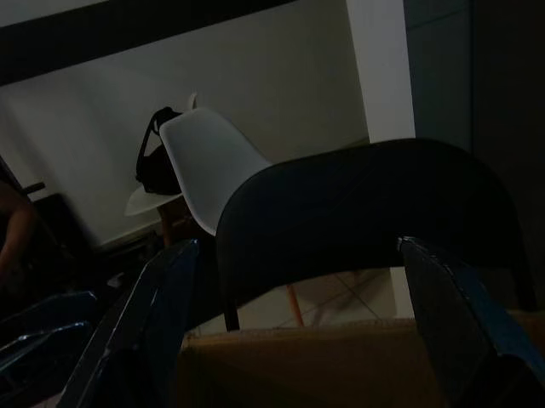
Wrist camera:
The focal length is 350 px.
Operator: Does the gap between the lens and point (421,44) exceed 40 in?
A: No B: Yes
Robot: A
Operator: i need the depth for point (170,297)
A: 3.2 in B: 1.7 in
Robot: A
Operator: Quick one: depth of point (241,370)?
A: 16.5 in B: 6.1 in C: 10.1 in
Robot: A
